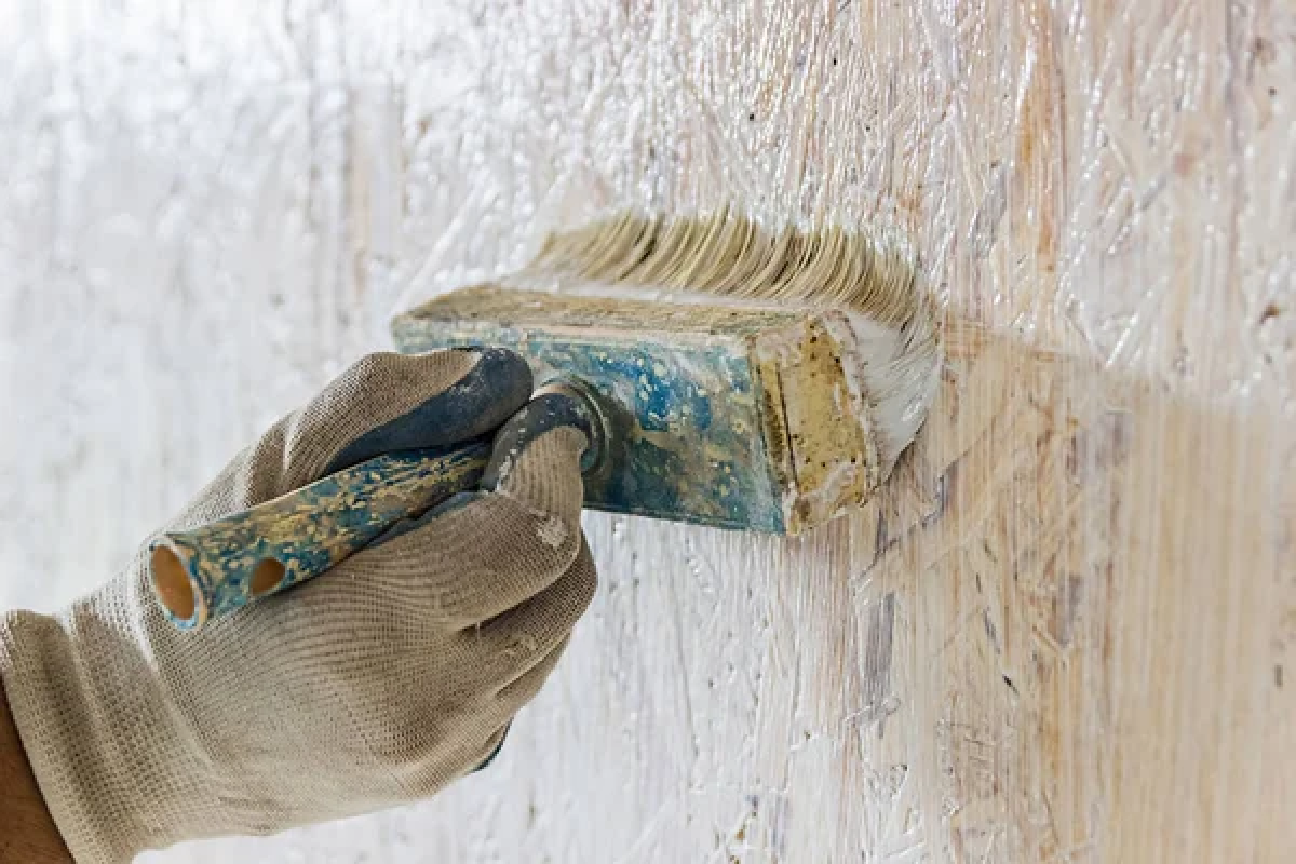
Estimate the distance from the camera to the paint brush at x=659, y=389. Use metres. 0.471 meters
